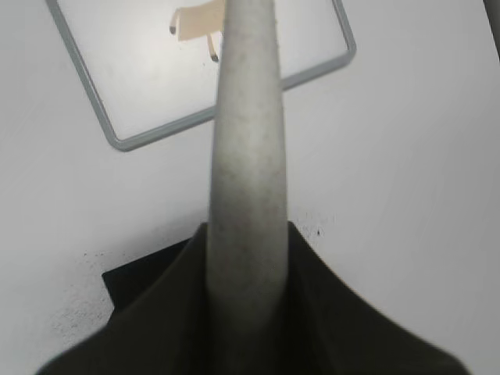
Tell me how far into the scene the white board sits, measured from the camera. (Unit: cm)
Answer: roughly 31.4 centimetres
